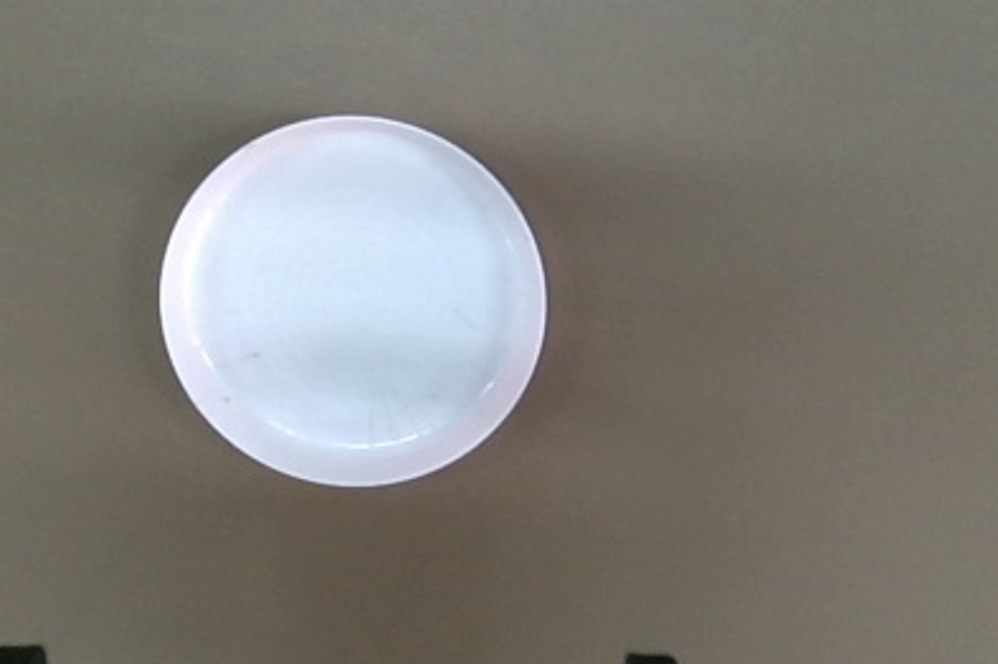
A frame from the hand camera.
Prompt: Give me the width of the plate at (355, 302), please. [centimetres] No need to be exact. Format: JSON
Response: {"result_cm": 18}

